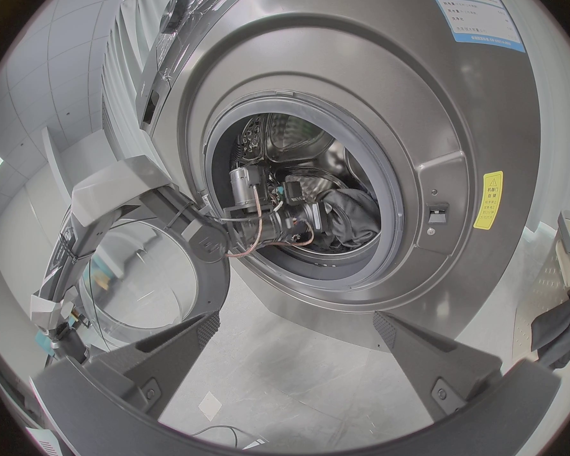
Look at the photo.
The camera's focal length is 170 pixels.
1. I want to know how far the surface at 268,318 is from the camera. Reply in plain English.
The camera sees the surface at 268,318 at a depth of 62.6 cm.
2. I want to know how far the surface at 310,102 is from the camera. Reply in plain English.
The camera sees the surface at 310,102 at a depth of 12.2 cm.
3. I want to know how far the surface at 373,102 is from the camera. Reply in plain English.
The camera sees the surface at 373,102 at a depth of 10.0 cm.
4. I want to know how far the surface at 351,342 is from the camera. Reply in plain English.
The camera sees the surface at 351,342 at a depth of 41.4 cm.
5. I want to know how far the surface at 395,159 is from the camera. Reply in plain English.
The camera sees the surface at 395,159 at a depth of 11.7 cm.
